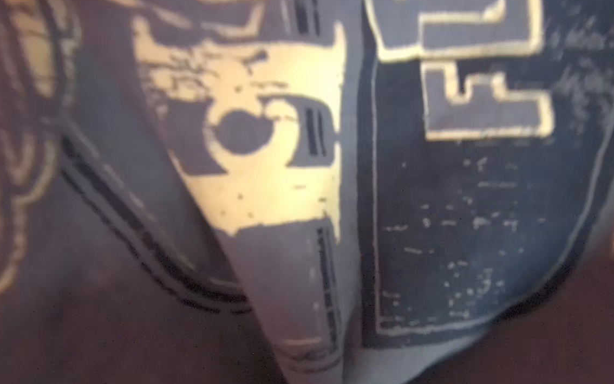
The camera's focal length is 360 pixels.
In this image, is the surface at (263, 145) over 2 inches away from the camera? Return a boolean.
true
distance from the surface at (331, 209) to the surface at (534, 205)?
around 1.9 inches
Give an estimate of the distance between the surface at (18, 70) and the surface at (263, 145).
around 2.2 inches
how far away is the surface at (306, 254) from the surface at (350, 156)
around 0.9 inches
